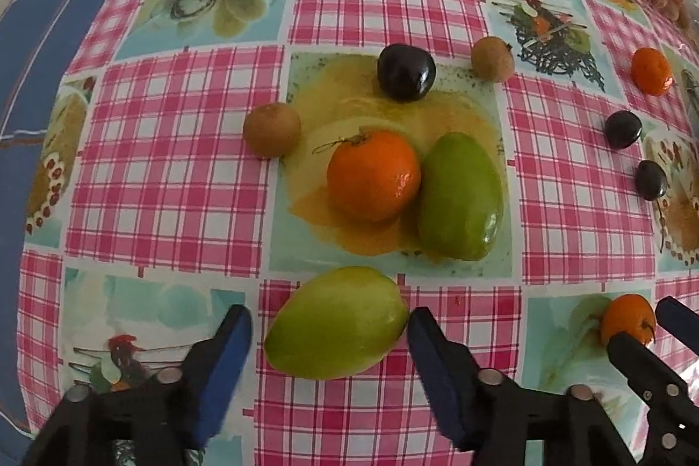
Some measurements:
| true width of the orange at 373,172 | 3.5 centimeters. |
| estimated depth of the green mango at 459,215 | 11.3 centimeters. |
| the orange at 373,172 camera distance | 11.6 centimeters. |
